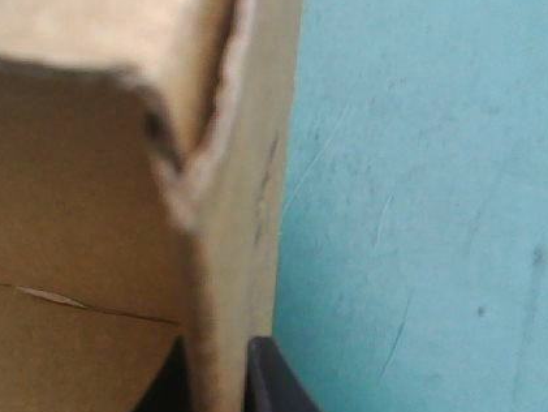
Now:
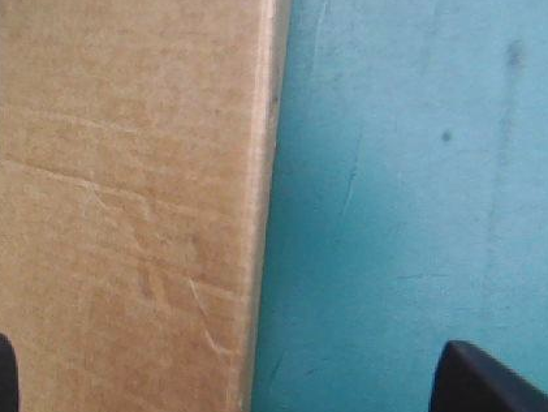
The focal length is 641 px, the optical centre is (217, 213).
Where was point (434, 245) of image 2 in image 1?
[465, 400]
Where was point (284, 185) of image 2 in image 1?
[344, 329]
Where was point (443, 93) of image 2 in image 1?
[479, 276]
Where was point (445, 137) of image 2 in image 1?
[480, 311]
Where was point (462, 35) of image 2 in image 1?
[497, 235]
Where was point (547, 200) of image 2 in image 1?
out of view
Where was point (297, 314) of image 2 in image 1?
out of view
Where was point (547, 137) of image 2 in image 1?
out of view
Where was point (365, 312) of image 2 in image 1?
out of view
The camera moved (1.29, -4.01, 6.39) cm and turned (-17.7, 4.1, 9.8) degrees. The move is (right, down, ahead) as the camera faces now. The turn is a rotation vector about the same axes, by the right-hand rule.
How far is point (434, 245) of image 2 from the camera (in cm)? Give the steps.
In image 1: (465, 400)
Lens distortion: small
Without the rotation = (465, 400) rotated by (17.7, -4.1, -9.8) degrees = (417, 158)
Parallax in y = 158 - 245 = -87 px
Pixels from centre = 158 - 213 = -55 px
Depth = (focal length · move down - pixels from centre · move ahead) / parallax = (641 · (-4.01) - (-55) · 6.39) / (-87) = (-2570.41 - (-351.45)) / (-87) = -2218.96 / (-87) = 25.5 cm
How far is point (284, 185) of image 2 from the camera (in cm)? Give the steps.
In image 1: (344, 329)
Lens distortion: small
Without the rotation = (344, 329) rotated by (17.7, -4.1, -9.8) degrees = (297, 111)
Parallax in y = 111 - 185 = -74 px
Pixels from centre = 111 - 213 = -102 px
Depth = (focal length · move down - pixels from centre · move ahead) / parallax = (641 · (-4.01) - (-102) · 6.39) / (-74) = (-2570.41 - (-651.78)) / (-74) = -1918.63 / (-74) = 25.9 cm
